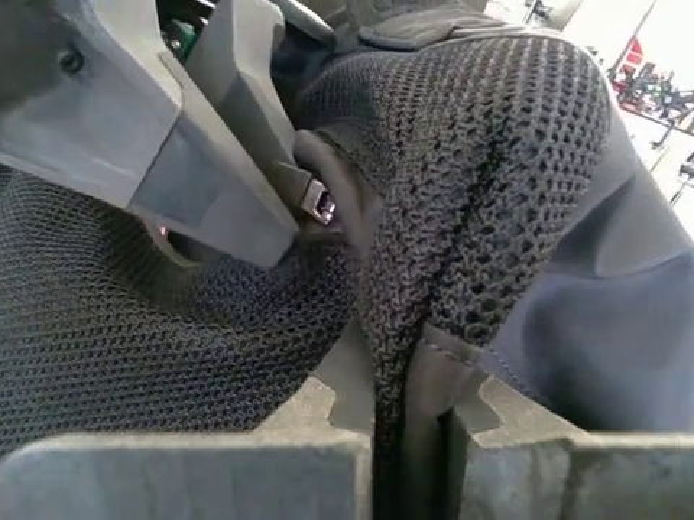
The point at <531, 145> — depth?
78 mm from the camera.
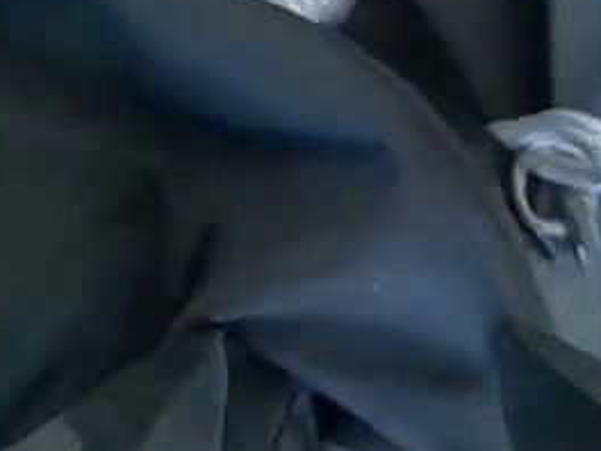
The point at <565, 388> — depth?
84 mm from the camera.
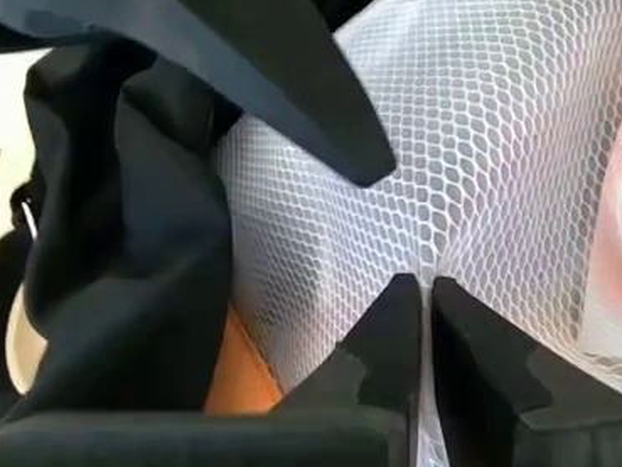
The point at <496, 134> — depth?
113 mm from the camera.
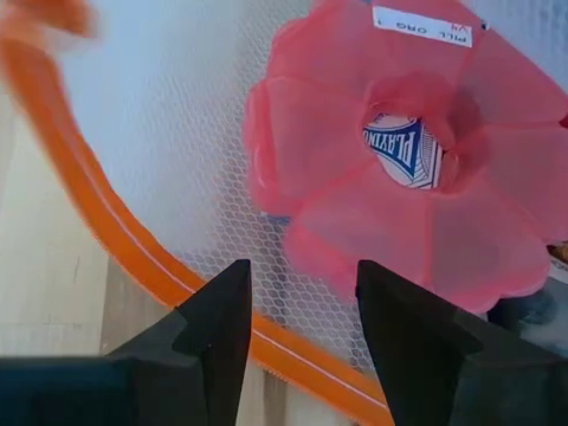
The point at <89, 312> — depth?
142 mm from the camera.
